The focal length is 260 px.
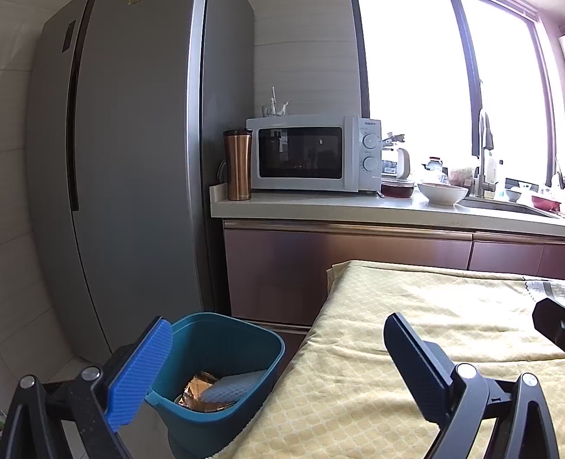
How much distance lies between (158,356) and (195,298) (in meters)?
0.645

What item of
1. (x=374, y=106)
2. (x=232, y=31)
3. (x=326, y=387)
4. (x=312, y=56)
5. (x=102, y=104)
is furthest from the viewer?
(x=374, y=106)

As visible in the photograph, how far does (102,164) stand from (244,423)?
758 millimetres

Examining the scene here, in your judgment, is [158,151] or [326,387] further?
[158,151]

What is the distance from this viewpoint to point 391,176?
3.400 ft

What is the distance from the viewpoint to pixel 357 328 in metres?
0.292

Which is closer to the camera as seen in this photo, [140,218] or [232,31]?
[140,218]

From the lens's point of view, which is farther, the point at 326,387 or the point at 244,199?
the point at 244,199

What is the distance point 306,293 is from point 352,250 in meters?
0.178

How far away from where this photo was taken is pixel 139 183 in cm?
62.8

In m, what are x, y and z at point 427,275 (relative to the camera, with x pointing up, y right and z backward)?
(-0.079, 0.261, -0.415)

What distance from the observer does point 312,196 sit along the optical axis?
2.523 feet

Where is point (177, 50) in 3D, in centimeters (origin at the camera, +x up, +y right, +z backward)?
(46.6, -26.6, -52.3)

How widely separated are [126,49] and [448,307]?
974 millimetres

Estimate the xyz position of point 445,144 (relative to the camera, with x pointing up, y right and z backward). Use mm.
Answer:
(452, 852, -1135)

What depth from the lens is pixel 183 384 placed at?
380 mm

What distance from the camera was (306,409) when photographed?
183mm

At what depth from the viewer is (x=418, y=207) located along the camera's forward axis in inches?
25.64

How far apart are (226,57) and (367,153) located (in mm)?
577

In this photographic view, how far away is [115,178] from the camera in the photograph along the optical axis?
2.094 feet

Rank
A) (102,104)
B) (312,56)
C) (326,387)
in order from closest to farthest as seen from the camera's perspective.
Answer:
(326,387) < (102,104) < (312,56)

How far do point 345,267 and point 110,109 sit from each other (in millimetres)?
761

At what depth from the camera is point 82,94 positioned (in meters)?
0.590
